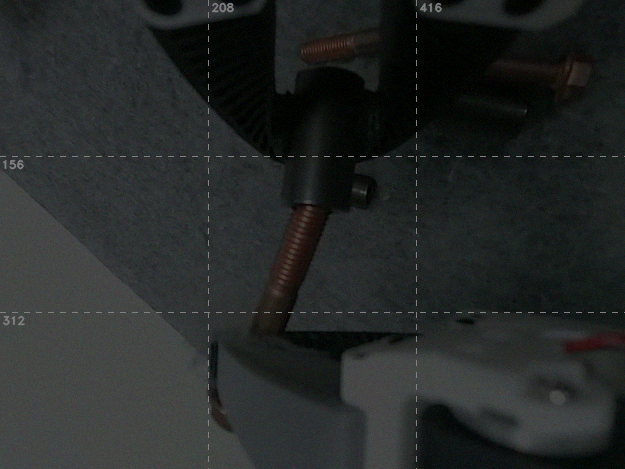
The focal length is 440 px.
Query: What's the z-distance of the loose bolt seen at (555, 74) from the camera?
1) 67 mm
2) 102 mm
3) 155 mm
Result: 3) 155 mm
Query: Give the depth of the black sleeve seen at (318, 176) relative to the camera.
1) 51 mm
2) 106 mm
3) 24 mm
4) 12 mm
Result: 2) 106 mm
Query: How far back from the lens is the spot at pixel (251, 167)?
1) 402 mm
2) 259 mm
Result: 2) 259 mm
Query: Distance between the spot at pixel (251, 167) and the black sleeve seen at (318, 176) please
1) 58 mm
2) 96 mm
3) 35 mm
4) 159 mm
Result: 4) 159 mm
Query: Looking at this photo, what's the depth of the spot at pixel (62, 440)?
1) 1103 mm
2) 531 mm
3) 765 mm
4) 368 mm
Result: 4) 368 mm
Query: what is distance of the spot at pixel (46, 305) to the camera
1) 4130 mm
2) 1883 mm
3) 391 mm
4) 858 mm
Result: 3) 391 mm
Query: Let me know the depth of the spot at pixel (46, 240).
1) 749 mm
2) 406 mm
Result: 2) 406 mm
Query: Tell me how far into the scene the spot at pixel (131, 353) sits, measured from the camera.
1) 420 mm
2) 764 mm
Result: 1) 420 mm
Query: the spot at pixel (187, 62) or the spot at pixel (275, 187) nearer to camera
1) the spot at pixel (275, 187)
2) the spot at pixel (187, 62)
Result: 2) the spot at pixel (187, 62)
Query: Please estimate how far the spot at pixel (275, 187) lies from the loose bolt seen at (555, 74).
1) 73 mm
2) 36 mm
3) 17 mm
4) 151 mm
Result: 4) 151 mm
